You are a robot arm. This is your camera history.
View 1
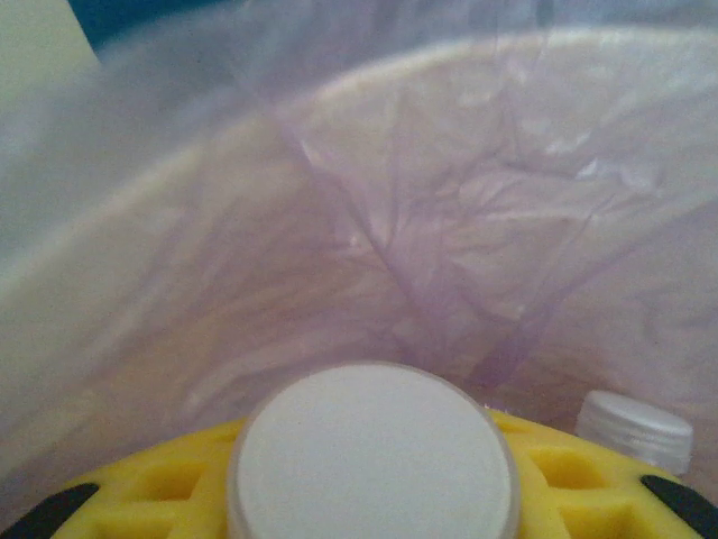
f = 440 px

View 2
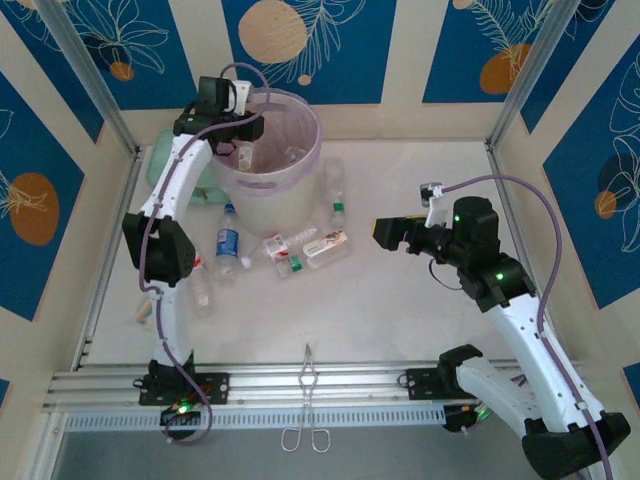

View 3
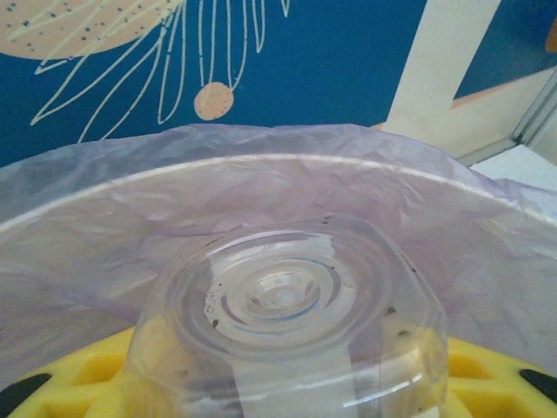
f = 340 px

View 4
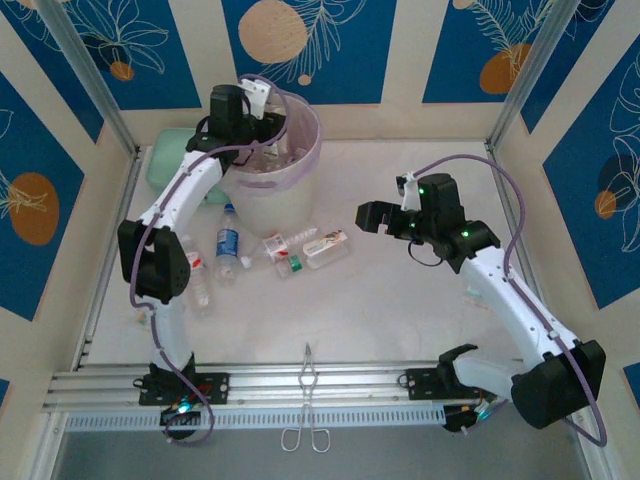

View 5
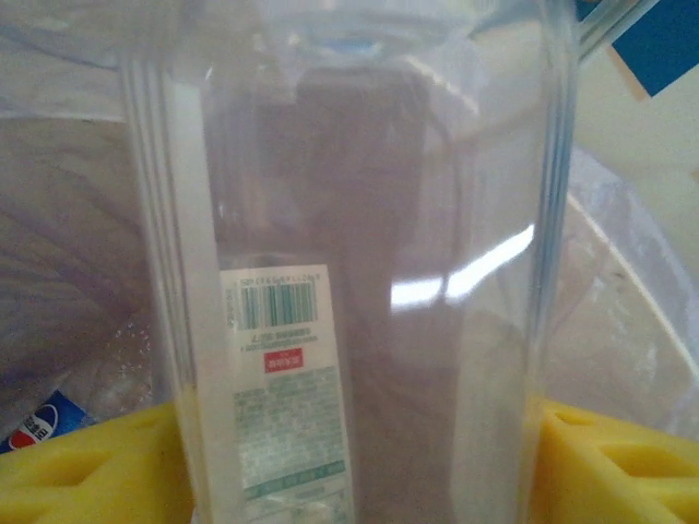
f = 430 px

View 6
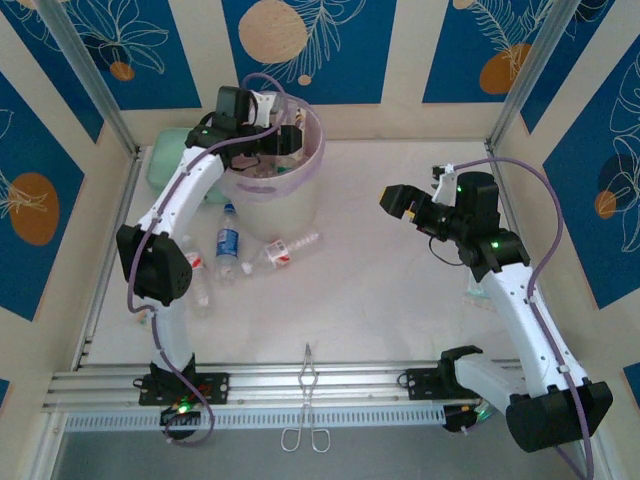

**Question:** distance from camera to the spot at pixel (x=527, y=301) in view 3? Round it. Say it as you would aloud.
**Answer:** twelve centimetres

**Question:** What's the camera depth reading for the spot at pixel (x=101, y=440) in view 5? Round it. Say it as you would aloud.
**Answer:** seven centimetres

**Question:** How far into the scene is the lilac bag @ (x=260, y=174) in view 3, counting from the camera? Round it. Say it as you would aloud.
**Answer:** twelve centimetres

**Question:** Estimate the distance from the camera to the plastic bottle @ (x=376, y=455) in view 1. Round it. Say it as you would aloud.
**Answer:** five centimetres

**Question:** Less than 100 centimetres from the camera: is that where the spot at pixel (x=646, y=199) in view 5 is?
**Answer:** yes

